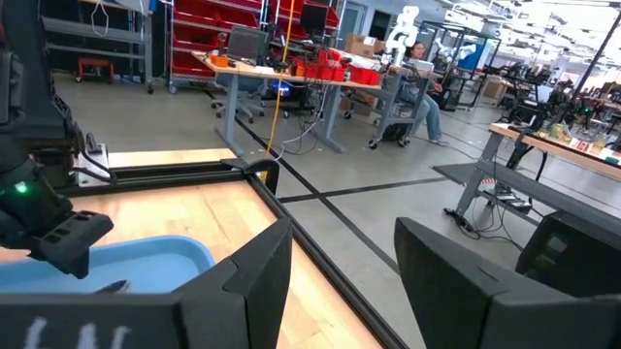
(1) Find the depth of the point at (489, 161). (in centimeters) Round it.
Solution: 244cm.
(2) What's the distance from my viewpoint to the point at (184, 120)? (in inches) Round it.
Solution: 125in.
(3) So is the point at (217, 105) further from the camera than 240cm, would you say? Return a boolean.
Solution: True
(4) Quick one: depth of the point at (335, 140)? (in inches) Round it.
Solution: 144in.
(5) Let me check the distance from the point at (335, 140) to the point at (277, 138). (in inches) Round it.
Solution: 29in.
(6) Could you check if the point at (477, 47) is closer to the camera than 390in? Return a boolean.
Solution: True
